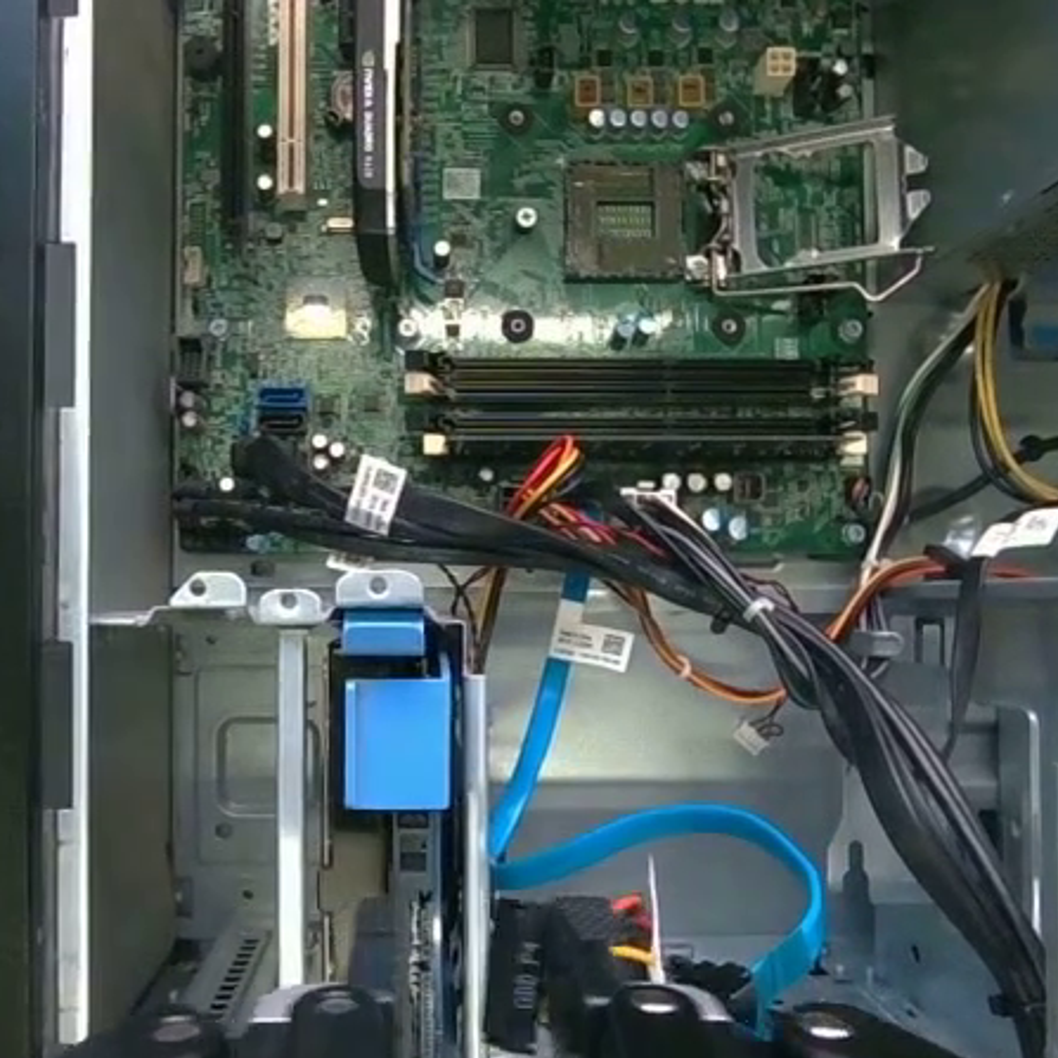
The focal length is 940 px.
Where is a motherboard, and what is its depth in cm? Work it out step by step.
Location: (484, 230)
Endpoints: (179, 265), (858, 280)
Span in the image = √((858 − 179)² + (280 − 265)²) = 679 px
Physical span ≈ 23.8 cm
Distance from the camera = focal length × physical span / span in the image = 940 × 23.8 / 679 = 32.9 cm
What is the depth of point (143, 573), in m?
0.269
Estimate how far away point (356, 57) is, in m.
0.266
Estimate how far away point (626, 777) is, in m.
0.347
